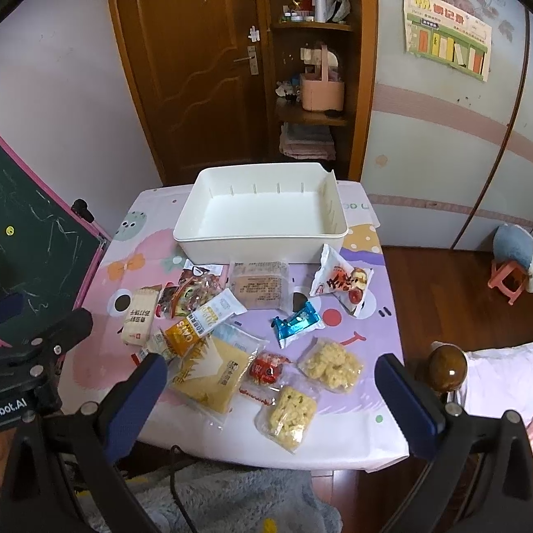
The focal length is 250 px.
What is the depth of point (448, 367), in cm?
42.3
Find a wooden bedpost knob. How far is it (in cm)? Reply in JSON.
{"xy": [448, 369], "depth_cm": 42.1}
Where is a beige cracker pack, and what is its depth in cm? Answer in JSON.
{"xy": [138, 313], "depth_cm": 42.9}
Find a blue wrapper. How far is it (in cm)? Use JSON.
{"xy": [296, 322], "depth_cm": 38.8}
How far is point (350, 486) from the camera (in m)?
0.70
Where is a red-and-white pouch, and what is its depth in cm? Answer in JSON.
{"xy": [341, 279], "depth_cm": 39.0}
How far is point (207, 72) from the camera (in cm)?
105.2
